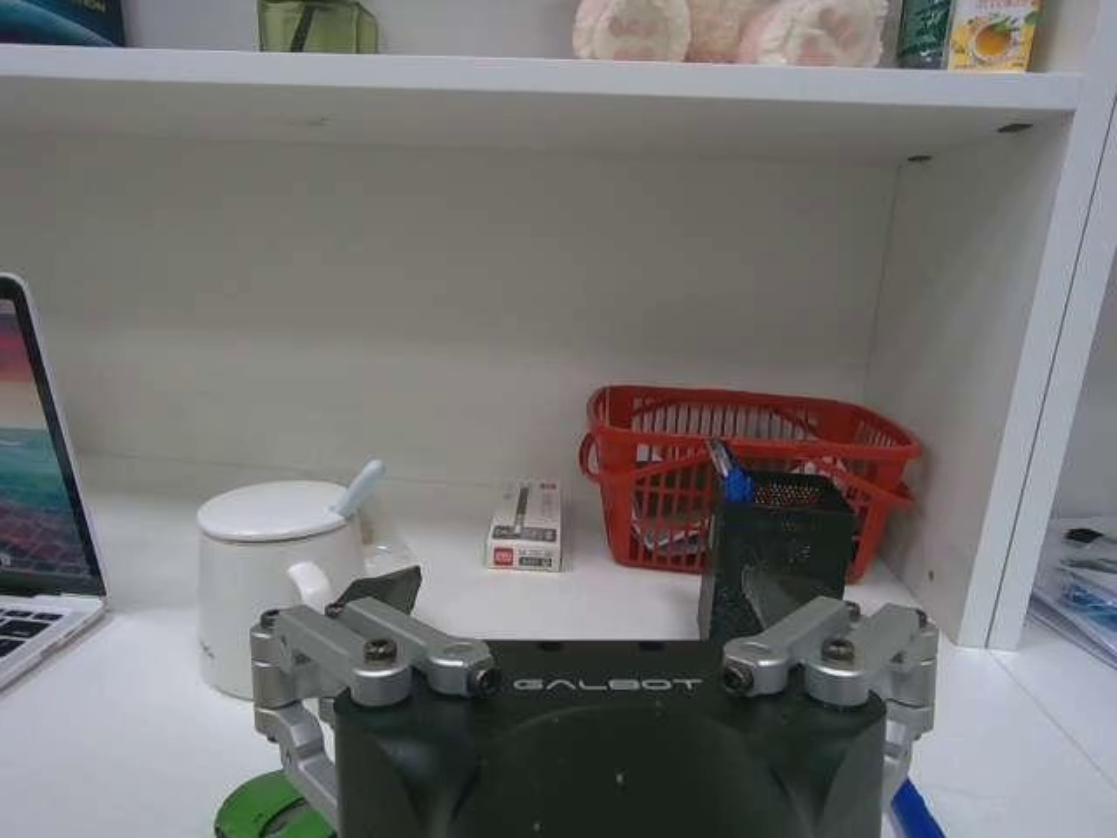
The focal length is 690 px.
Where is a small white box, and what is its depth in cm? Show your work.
Pixel: (526, 526)
Endpoints: (489, 527), (562, 527)
Apparent span = 562 - 489 = 73 px
True span ≈ 5.9 cm
Depth = focal length × true span / apparent span = 690 × 5.9 / 73 = 55.8 cm
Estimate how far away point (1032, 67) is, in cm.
40.5
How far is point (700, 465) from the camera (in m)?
0.49
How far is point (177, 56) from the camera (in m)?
0.41
